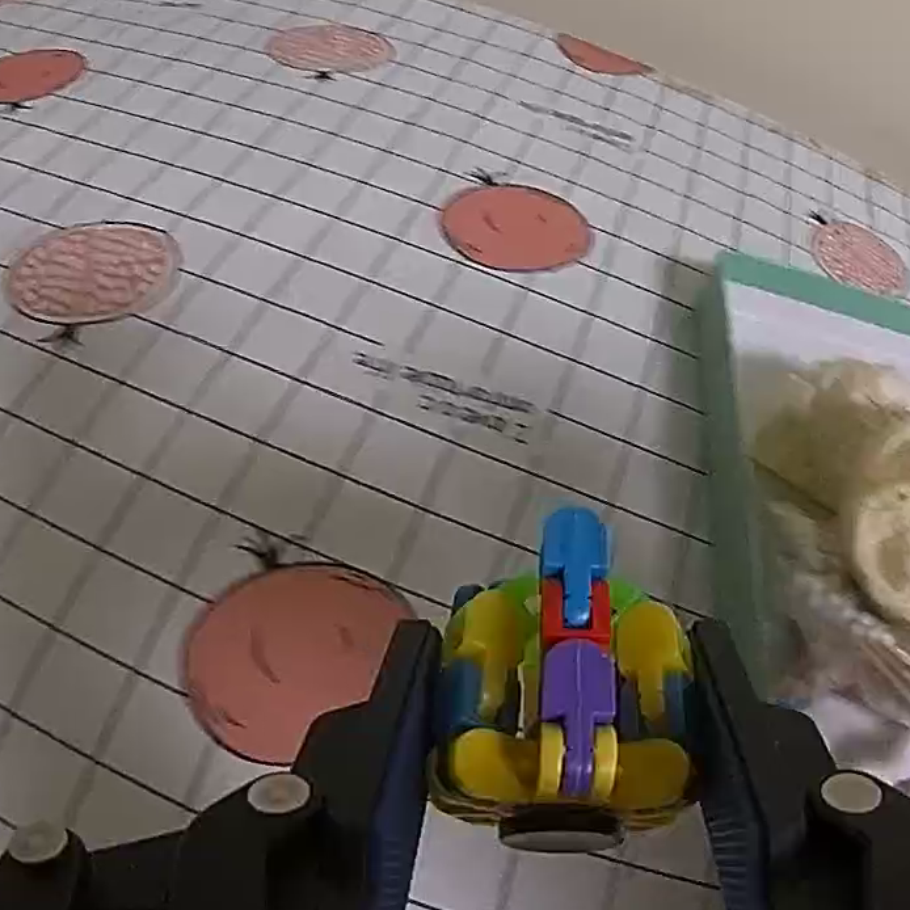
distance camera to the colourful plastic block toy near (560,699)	9.4 cm.
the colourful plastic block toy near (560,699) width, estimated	3.4 cm.
